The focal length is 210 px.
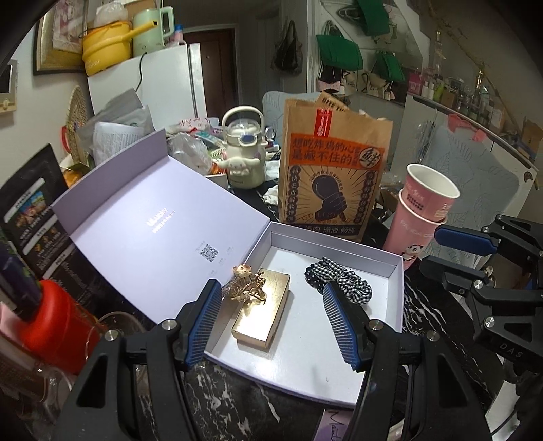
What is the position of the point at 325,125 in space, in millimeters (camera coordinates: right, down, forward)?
(69, -131, 231)

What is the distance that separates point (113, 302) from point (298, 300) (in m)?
0.295

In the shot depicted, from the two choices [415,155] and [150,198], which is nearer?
[150,198]

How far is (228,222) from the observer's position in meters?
0.297

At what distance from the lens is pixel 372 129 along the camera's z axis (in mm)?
224

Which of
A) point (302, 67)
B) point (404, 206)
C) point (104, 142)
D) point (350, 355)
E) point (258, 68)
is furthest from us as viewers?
point (258, 68)

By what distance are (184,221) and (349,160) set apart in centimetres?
24.1

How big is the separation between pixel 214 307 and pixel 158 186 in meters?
0.253

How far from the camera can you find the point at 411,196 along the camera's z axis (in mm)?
229

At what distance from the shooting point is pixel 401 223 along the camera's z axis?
0.258m

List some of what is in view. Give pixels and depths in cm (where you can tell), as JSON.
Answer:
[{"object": "white open box", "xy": [339, 383], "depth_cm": 19.7}, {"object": "brown paper bag", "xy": [334, 170], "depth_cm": 27.6}, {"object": "red container", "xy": [51, 326]}, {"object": "cream kettle", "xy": [243, 149], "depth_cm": 42.2}, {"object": "black-and-white checked scrunchie", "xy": [339, 280]}, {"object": "gold rectangular box", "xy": [263, 314], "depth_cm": 23.7}]

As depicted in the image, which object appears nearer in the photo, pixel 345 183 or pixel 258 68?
pixel 345 183

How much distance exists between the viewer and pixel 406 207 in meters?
0.239

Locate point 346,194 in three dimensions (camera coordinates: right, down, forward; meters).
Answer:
(0.115, -0.053, 0.300)

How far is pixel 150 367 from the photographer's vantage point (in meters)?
0.051

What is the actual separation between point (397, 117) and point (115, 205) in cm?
225.0

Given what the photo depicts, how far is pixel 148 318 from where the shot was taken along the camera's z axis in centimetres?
18.9

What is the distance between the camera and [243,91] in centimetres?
300.2
